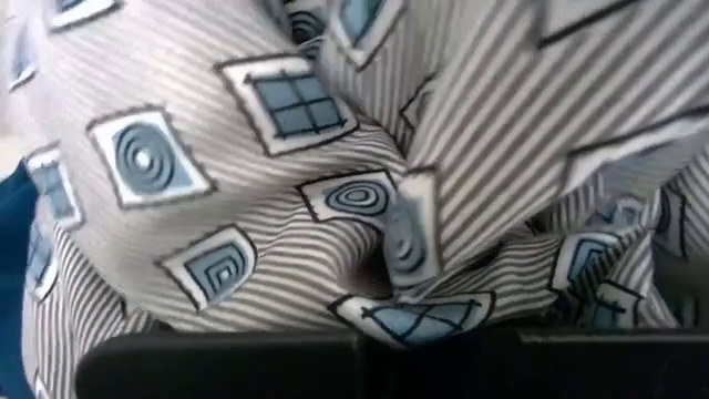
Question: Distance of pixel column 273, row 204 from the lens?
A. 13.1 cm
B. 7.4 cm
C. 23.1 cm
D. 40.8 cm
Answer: B. 7.4 cm

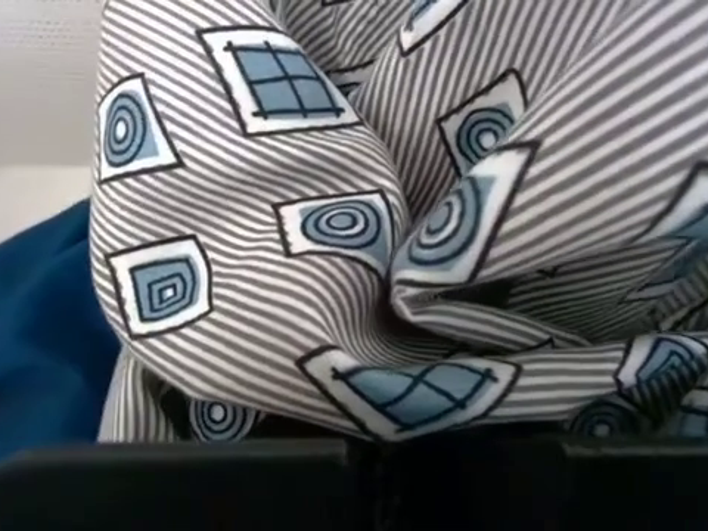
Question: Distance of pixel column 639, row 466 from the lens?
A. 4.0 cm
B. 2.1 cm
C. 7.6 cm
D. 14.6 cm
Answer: A. 4.0 cm

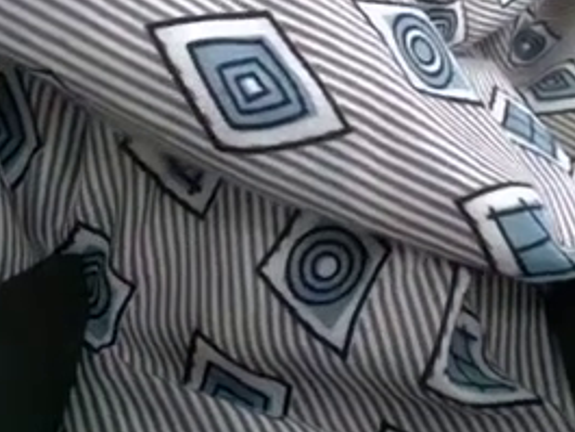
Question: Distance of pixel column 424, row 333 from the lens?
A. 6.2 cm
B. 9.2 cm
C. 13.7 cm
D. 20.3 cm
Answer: B. 9.2 cm

